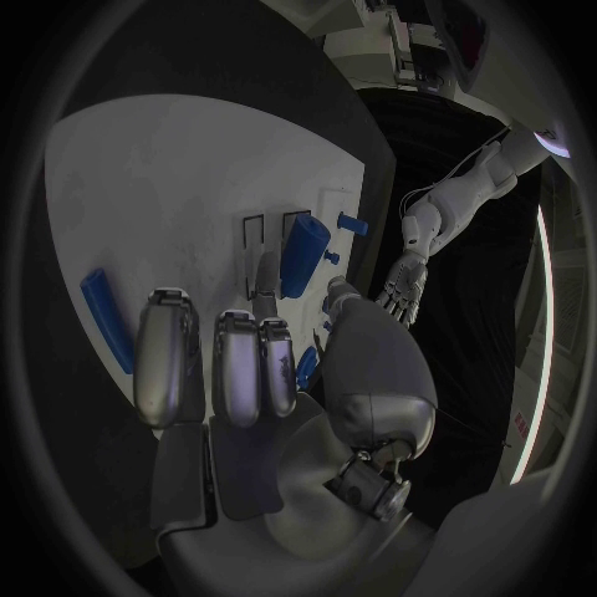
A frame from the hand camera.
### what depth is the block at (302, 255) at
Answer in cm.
14.0cm.

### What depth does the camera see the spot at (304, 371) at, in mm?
About 313mm.

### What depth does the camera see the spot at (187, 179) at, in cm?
The spot at (187, 179) sits about 8.1cm away.

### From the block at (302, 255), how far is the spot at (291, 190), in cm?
About 5.9cm, straight-line.

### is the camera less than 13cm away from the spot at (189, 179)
yep

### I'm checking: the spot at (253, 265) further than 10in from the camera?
nope

